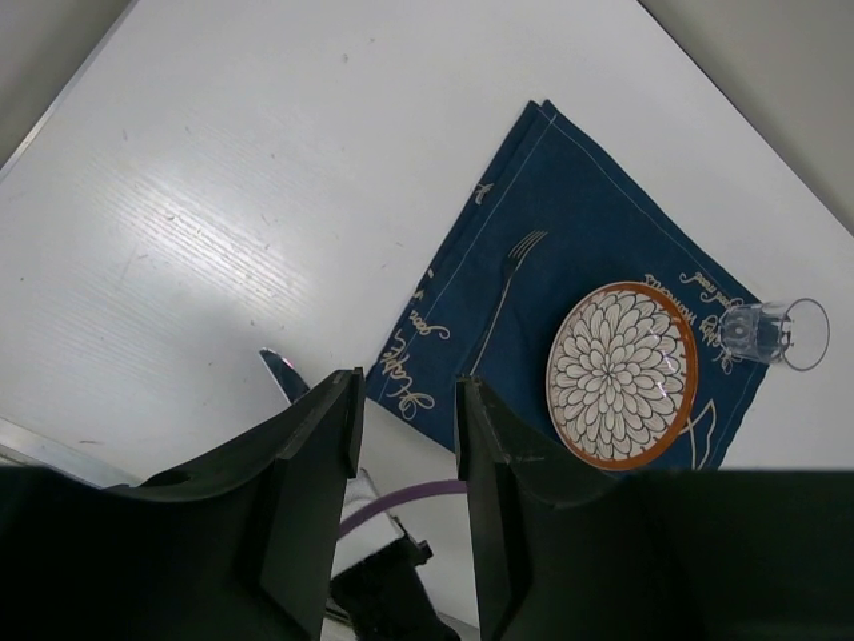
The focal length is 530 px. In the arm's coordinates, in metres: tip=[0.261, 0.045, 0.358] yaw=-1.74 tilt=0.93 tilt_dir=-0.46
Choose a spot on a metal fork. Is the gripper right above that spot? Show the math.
Metal fork: pixel (514, 259)
Where the gripper would land: (280, 339)
Error right in the picture ≈ 0.235 m
Error up in the picture ≈ 0.084 m
Picture right, in the arm's axes = (cos(yaw), sin(yaw)) = (cos(-1.74), sin(-1.74)) = (-0.168, -0.986)
Picture up, in the arm's axes = (-sin(yaw), cos(yaw)) = (0.986, -0.168)
Move = error right · picture right + error up · picture up = 0.235 · (-0.168, -0.986) + 0.084 · (0.986, -0.168) = (0.043, -0.246) m
New position = tip + move = (0.261, 0.045) + (0.043, -0.246) = (0.304, -0.201) m
Distance to move = √(0.043² + (-0.246)²) = 0.250 m
Lined up (within 0.02 m)? 0.250 ≥ 0.02, so no
